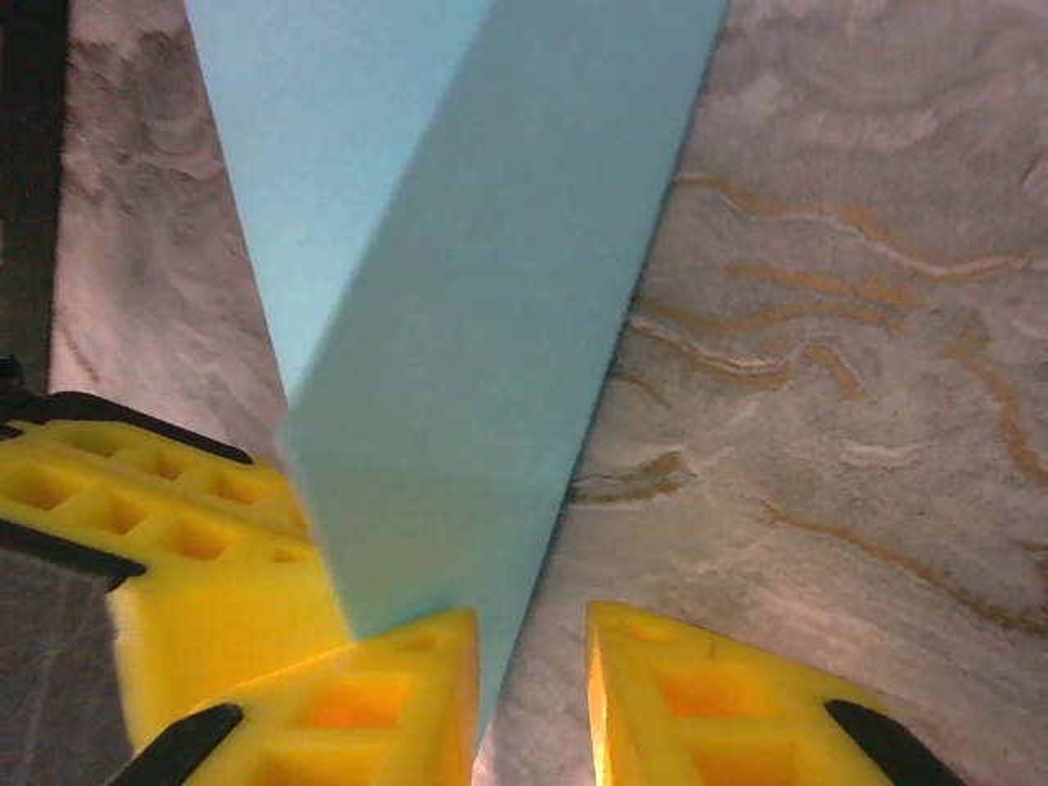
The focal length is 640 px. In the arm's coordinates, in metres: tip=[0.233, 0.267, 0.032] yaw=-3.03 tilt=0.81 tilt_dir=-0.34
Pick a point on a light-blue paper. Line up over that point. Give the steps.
Light-blue paper: pixel (482, 261)
Spot straight below the gripper: (602, 598)
Offset right in the picture ≈ -0.002 m
Offset up in the picture ≈ 0.054 m
Picture right, in the arm's axes = (cos(yaw), sin(yaw)) = (cos(-3.03), sin(-3.03)) = (-0.994, -0.111)
Picture up, in the arm's axes = (-sin(yaw), cos(yaw)) = (0.111, -0.994)
Move = offset right × picture right + offset up × picture up = -0.002 × (-0.994, -0.111) + 0.054 × (0.111, -0.994) = (0.008, -0.053) m
Target = tip + move = (0.233, 0.267) + (0.008, -0.053) = (0.241, 0.214) m
Distance to move = √(0.008² + (-0.053)²) = 0.054 m
Lined up already (within 0.02 m)? 0.054 ≥ 0.02, so no
